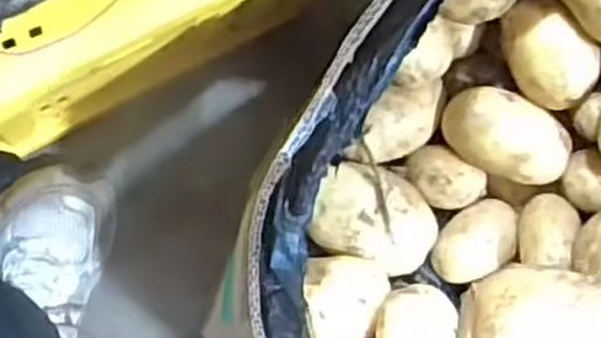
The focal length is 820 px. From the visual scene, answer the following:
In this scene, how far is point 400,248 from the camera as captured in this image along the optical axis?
0.722 metres

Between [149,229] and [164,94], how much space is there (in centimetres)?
12.5

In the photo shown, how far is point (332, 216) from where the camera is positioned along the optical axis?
28.33 inches

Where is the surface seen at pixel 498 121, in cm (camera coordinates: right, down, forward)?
(16.4, -3.9, 70.6)

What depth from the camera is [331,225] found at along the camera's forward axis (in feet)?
2.359

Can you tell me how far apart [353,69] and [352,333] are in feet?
0.744

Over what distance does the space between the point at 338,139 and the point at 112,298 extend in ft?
0.948

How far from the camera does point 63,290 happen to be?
64.1 cm

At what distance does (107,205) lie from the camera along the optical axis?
686mm

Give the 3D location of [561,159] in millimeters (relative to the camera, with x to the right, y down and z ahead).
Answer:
(218, -7, 713)

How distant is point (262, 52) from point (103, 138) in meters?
0.163

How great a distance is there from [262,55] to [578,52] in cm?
26.6

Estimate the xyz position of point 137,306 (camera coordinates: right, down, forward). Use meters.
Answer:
(-0.146, 0.123, 0.720)

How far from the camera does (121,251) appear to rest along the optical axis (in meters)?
0.719

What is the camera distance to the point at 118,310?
2.347 feet

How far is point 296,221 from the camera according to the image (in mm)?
536

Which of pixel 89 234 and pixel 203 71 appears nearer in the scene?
pixel 89 234

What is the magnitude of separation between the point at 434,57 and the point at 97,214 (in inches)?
12.05

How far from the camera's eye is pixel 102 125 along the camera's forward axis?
2.416 ft
